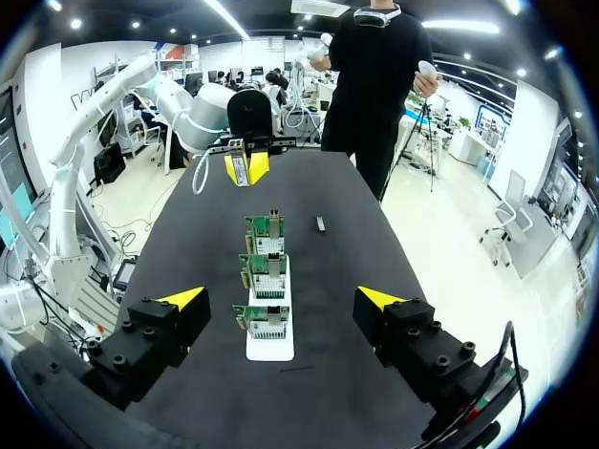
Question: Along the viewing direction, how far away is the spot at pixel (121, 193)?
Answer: 1802 mm

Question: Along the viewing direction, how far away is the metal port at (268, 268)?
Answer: 275 mm

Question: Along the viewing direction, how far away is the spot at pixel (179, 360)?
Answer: 59 mm

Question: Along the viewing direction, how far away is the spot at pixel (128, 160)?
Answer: 2477 mm

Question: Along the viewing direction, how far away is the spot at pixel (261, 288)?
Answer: 316 mm

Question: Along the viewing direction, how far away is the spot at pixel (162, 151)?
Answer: 2360 mm

